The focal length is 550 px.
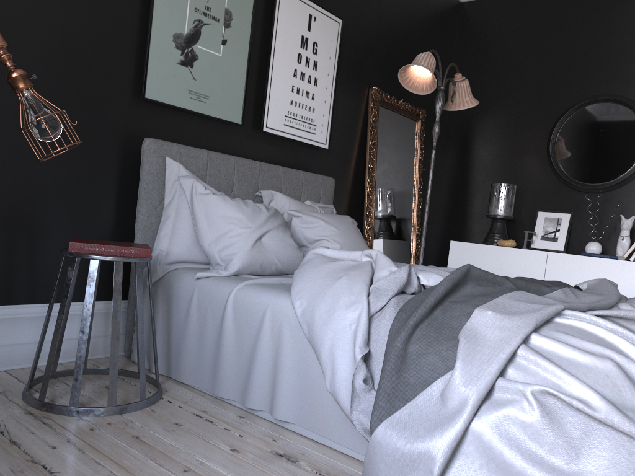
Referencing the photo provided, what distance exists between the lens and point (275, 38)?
3940mm

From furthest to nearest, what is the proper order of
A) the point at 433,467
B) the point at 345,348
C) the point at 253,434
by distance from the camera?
the point at 253,434 → the point at 345,348 → the point at 433,467

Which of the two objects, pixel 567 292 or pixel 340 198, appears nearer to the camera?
pixel 567 292

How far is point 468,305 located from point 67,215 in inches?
85.7

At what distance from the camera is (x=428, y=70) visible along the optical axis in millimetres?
4430

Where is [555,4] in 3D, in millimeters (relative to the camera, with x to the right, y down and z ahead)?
(2369, -2435, 5477)

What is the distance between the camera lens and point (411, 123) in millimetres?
5521

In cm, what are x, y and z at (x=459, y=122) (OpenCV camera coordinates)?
(157, -140, 608)

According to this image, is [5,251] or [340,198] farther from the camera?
[340,198]

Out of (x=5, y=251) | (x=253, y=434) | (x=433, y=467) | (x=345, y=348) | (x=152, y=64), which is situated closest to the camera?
(x=433, y=467)

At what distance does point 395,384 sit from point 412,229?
12.8 feet

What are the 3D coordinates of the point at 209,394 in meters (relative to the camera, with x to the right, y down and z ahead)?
(-0.54, 0.73, 2.74)

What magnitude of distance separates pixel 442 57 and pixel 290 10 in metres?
2.47

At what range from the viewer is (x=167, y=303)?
298 centimetres

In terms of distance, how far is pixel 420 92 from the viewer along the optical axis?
4.43m

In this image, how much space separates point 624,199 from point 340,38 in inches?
117

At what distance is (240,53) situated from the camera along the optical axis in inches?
146

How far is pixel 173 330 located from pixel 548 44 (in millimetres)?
4715

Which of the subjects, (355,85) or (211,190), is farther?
(355,85)

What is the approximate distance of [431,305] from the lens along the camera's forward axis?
2004mm

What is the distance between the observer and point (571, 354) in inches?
67.0

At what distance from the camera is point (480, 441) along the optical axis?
1.57 m

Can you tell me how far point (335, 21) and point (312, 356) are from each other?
3.11m
